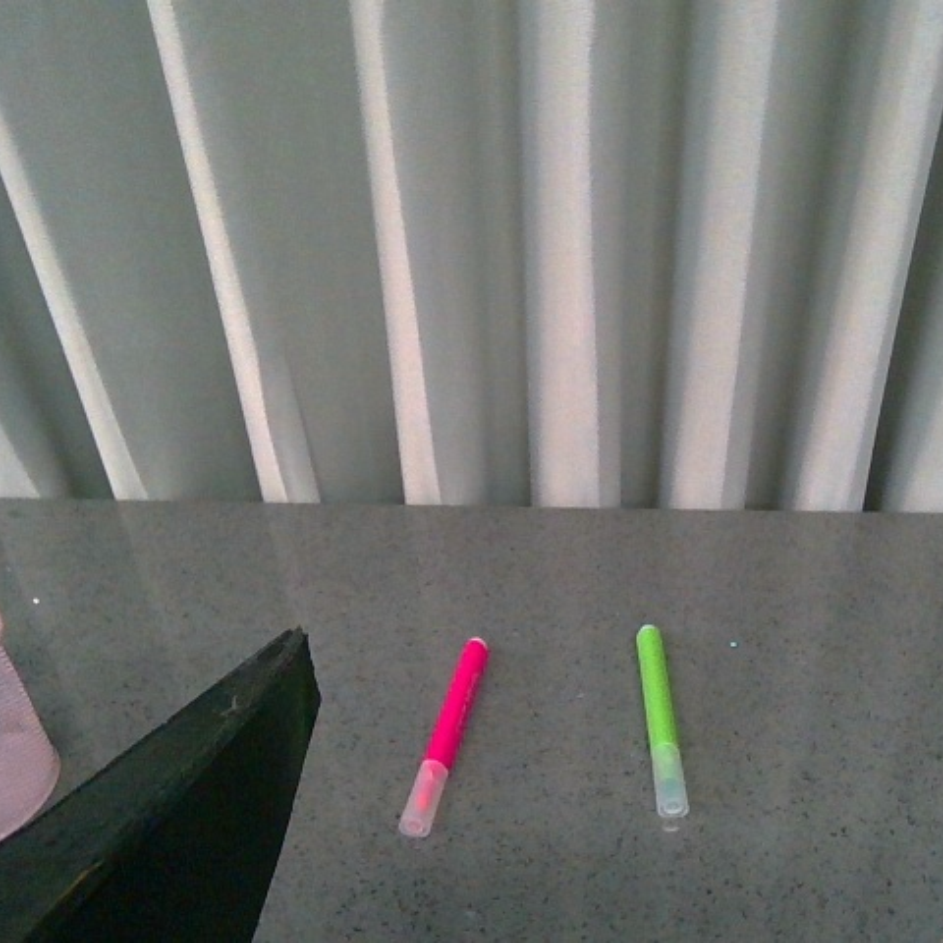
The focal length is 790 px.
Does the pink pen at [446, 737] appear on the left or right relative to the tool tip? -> left
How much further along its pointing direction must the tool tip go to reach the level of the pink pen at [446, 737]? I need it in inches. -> 8.7
